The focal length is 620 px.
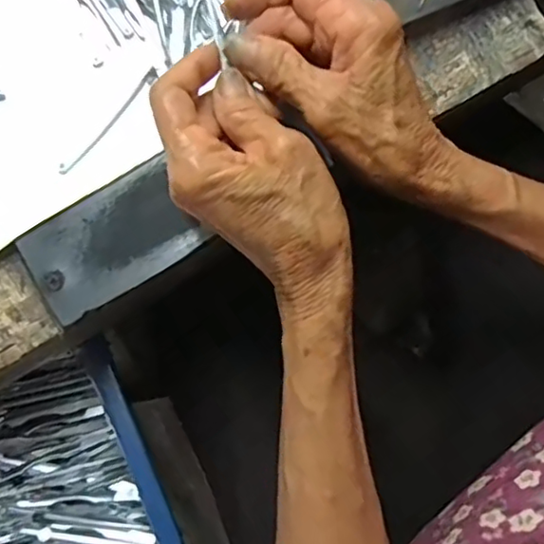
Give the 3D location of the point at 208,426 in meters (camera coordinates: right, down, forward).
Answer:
(-0.058, 0.138, 0.565)

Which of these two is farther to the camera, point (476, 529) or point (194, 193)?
point (476, 529)

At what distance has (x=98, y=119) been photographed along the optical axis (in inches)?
13.28

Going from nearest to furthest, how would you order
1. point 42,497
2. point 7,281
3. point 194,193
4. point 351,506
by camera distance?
point 194,193, point 351,506, point 7,281, point 42,497

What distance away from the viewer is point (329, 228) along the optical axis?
0.824 ft

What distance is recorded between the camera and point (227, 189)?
0.788ft

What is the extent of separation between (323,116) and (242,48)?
0.170 ft

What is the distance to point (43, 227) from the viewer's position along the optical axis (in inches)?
12.50

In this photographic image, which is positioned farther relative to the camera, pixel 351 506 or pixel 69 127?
pixel 69 127

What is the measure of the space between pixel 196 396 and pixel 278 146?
1.210 ft

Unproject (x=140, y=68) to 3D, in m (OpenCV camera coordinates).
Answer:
(-0.075, -0.115, 0.342)

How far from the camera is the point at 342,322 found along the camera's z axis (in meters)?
0.261

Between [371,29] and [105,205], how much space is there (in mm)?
159

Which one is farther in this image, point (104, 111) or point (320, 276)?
point (104, 111)

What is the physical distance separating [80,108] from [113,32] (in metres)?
0.049

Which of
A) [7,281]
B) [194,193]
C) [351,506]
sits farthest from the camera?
[7,281]

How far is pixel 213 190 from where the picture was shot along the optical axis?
0.788 ft

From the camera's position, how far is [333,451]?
10.57 inches

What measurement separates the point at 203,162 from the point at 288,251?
4.9cm

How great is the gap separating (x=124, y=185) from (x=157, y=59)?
0.078 metres

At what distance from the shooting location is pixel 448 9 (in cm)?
35.5

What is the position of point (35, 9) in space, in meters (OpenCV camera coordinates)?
(-0.140, -0.155, 0.352)

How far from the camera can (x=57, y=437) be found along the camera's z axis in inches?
17.41
